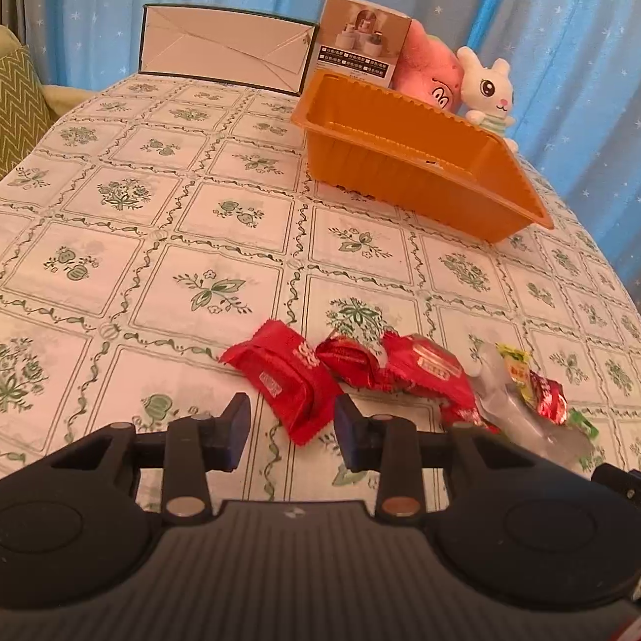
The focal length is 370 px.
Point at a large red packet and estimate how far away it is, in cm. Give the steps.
Pixel: (289, 377)
Opposite edges: (251, 337), (328, 423)
Span in pixels = √((328 - 251)² + (423 - 337)²) = 115 px
Actual span ≈ 5.9 cm
Depth = focal length × actual span / span in pixels = 370 × 5.9 / 115 = 19.0 cm
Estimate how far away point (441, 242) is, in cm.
32.4
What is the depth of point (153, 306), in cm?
21.1
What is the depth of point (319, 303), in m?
0.243
